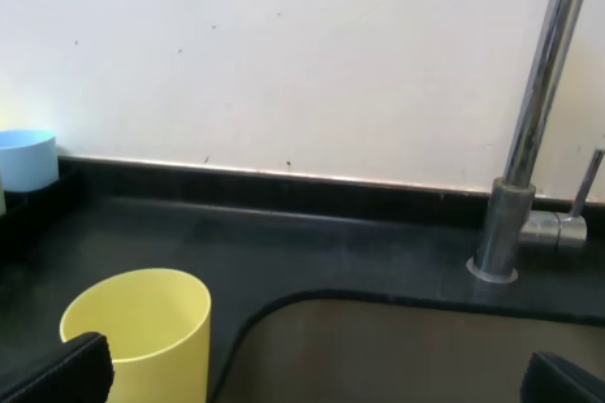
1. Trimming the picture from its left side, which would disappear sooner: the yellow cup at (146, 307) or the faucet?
the yellow cup
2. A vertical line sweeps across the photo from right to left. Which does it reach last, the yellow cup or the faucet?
the yellow cup
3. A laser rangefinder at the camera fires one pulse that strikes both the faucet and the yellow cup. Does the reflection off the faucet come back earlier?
no
